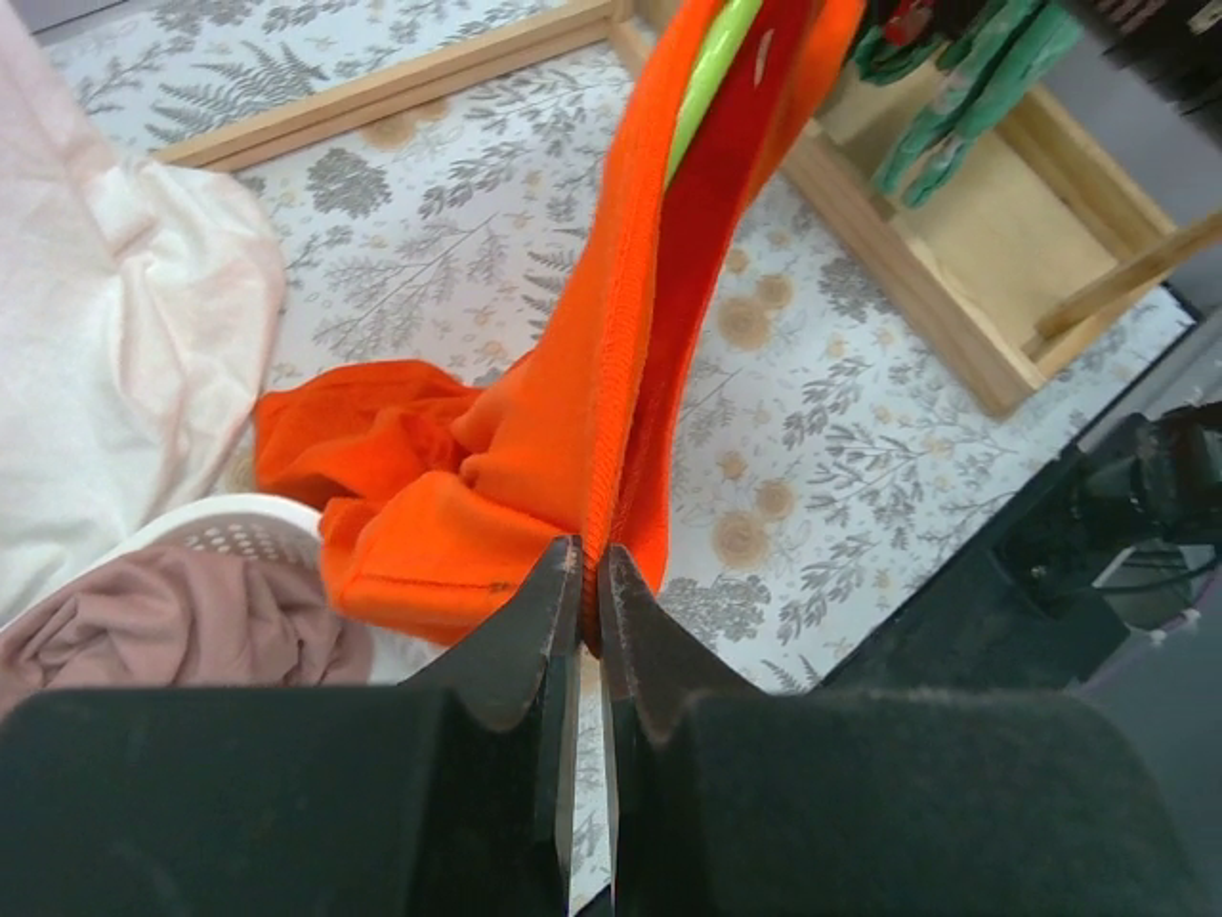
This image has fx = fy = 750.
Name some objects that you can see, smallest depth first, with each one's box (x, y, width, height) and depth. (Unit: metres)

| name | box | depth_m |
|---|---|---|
| mauve cloth | [0, 546, 372, 170] | 0.364 |
| white basket | [92, 493, 229, 76] | 0.401 |
| white cloth | [0, 0, 284, 623] | 0.459 |
| wooden tray | [160, 0, 1062, 415] | 0.658 |

